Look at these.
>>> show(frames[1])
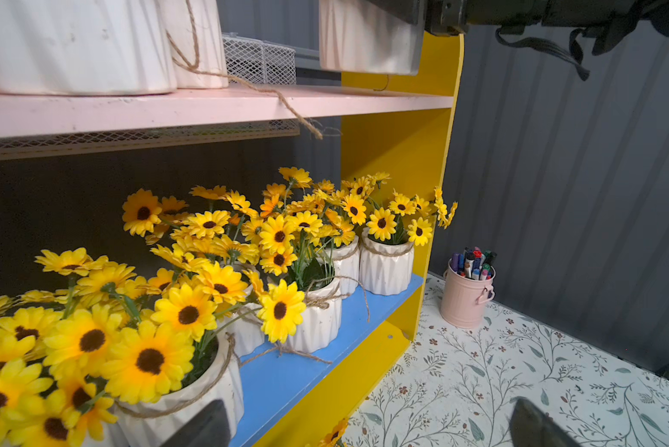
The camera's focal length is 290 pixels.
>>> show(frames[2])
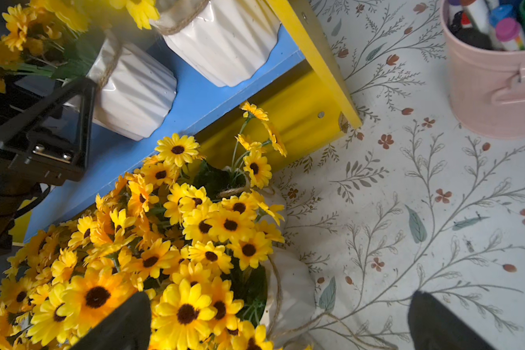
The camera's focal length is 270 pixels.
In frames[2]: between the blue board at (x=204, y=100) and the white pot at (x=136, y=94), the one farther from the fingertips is the white pot.
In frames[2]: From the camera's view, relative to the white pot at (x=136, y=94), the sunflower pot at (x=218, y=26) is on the right.
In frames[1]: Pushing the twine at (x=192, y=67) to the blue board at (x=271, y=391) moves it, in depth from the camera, farther
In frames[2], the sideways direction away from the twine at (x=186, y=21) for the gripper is right.
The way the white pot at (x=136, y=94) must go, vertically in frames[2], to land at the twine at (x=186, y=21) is up.
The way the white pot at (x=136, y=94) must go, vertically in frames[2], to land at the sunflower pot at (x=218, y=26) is up.
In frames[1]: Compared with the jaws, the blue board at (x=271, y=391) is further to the left in the image.
